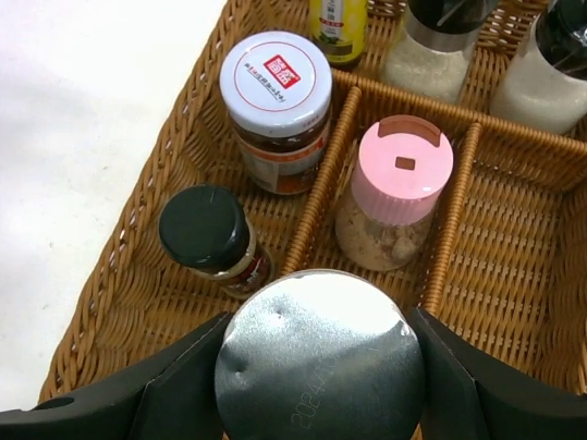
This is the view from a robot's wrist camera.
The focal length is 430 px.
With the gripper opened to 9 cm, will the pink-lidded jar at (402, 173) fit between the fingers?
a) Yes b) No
a
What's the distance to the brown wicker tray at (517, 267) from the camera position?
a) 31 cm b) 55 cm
a
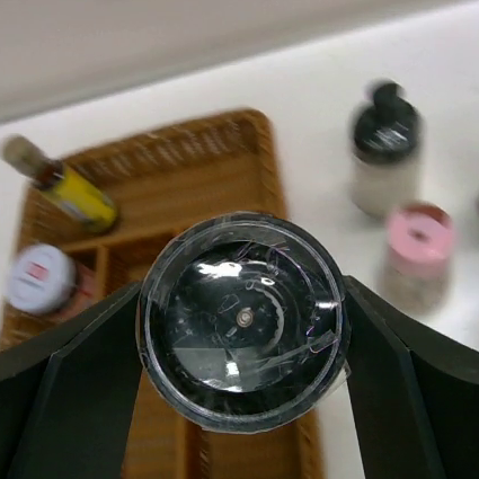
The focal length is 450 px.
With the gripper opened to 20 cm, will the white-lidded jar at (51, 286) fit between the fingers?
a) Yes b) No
a
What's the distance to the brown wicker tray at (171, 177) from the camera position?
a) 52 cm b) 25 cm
a
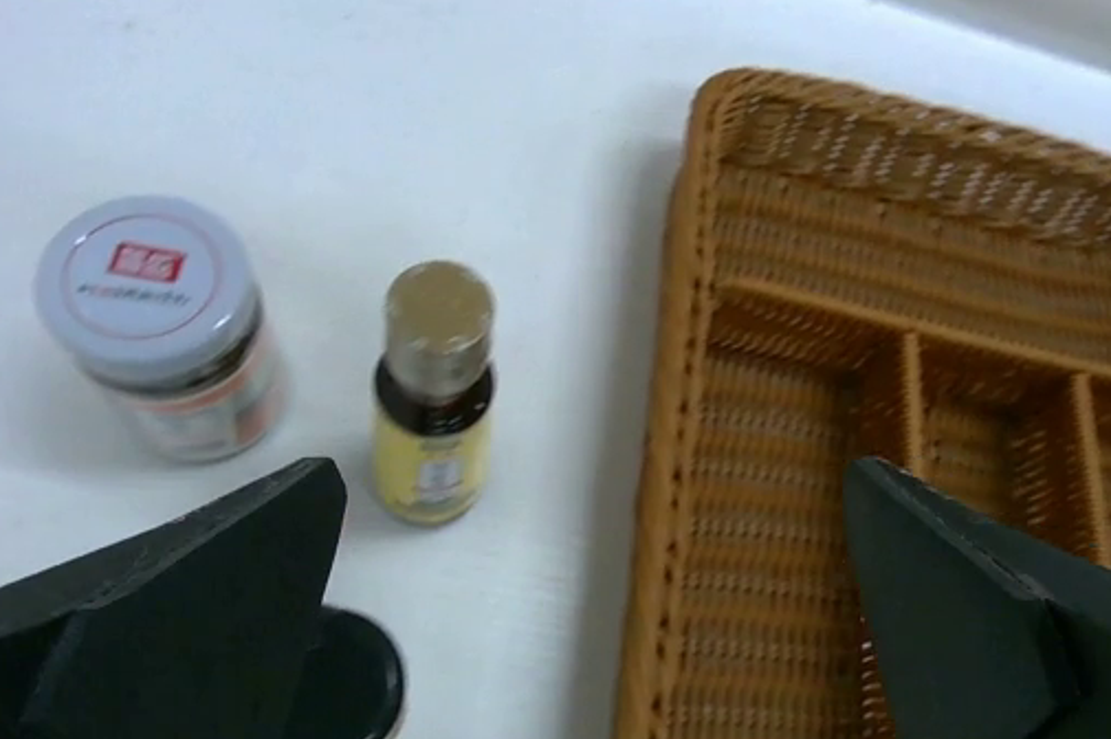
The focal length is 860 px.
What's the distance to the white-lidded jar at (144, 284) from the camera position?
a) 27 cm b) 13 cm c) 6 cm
a
